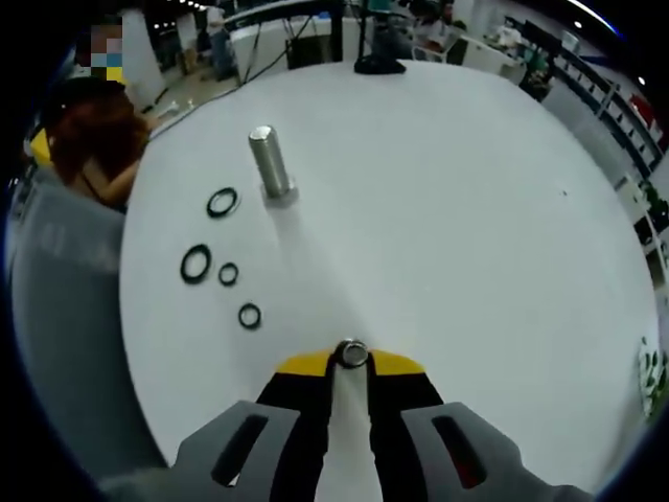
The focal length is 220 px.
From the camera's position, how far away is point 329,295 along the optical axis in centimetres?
14.7

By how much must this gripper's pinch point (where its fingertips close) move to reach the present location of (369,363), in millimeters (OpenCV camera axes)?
(9, -12, -33)

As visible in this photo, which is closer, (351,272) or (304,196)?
(351,272)

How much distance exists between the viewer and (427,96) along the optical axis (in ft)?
0.914

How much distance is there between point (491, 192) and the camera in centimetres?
18.9

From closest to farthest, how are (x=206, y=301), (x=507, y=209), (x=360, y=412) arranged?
(x=360, y=412)
(x=206, y=301)
(x=507, y=209)

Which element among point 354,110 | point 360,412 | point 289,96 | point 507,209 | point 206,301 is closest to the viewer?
point 360,412

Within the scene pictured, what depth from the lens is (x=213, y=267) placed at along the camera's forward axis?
0.508 feet

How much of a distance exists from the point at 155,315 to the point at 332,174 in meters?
0.207

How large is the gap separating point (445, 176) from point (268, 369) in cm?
22.8

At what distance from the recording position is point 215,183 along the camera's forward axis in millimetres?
193

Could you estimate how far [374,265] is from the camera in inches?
6.14

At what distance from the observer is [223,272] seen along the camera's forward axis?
0.503ft

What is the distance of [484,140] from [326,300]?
0.974 ft

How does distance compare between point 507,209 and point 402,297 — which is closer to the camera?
point 402,297

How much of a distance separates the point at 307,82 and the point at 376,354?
407 mm

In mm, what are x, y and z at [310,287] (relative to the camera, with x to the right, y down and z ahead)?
(-21, 22, 149)

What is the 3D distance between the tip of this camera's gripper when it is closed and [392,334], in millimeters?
33

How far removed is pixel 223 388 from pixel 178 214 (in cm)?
16.9

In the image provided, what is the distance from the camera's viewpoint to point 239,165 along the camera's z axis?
0.664 ft

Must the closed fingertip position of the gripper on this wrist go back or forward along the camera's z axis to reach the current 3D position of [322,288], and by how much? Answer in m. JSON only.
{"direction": "forward", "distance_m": 0.023}

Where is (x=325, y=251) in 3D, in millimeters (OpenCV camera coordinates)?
(-11, -3, 160)

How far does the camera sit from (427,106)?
26.2 centimetres

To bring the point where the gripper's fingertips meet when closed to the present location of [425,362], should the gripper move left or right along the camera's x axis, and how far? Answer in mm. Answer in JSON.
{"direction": "right", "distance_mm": 52}

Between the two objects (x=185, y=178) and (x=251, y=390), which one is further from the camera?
(x=185, y=178)

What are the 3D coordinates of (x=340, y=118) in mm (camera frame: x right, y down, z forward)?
(-1, -167, 236)

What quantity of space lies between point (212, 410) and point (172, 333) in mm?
69
